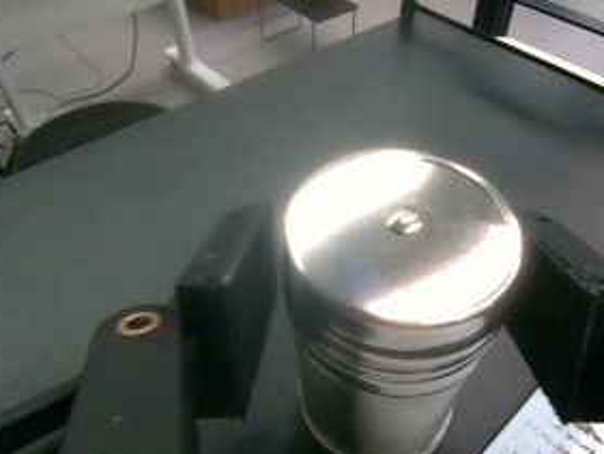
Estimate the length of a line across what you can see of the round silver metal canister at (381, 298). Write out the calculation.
True span ≈ 6.6 cm
Edges: (331, 452), (429, 156)
Span in the image = √((429 − 331)² + (452 − 156)²) = 312 px
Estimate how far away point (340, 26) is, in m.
2.077
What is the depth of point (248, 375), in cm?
7.7
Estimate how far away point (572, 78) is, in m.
0.255
